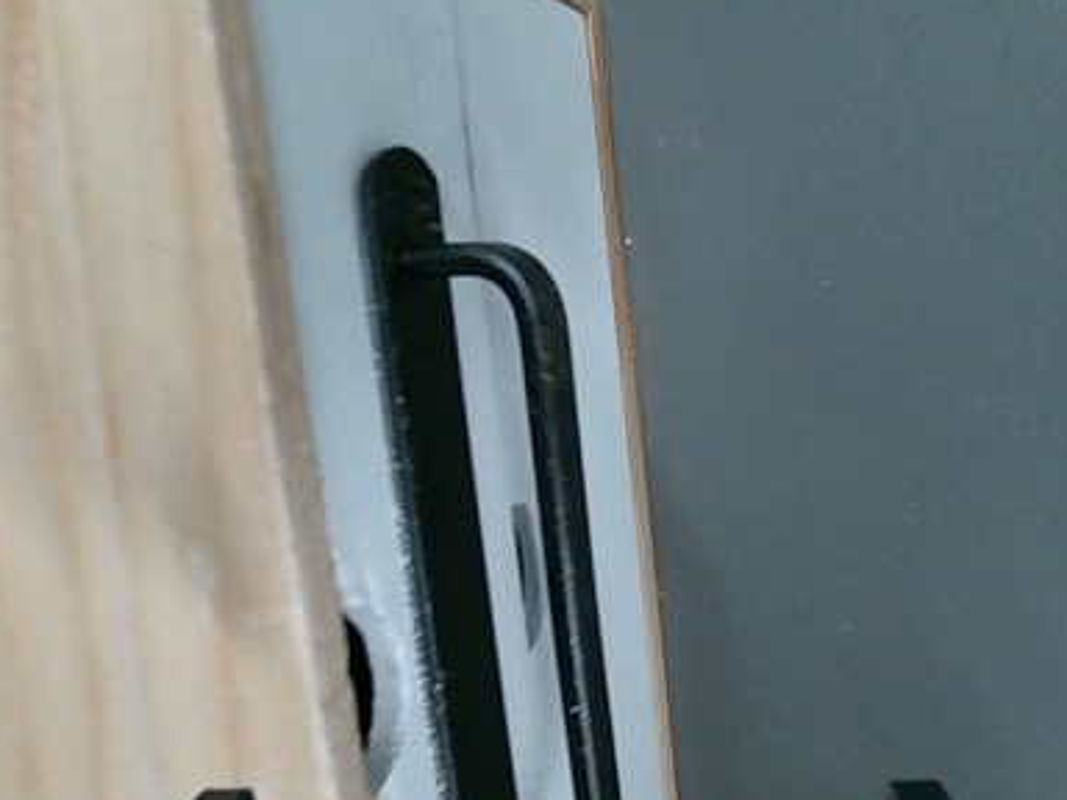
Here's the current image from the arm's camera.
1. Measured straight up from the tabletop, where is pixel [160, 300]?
21.3 centimetres.
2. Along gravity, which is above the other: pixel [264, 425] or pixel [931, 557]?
Pixel [264, 425].
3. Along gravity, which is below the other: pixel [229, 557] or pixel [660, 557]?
Pixel [660, 557].
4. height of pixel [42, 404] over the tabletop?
21.3 centimetres.
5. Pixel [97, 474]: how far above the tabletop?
21.3 centimetres.
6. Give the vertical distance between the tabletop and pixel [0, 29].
21.3 centimetres.
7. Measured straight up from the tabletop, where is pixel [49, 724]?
21.2 centimetres.
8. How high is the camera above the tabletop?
36.9 centimetres.
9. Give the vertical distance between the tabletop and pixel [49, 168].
21.3 centimetres.
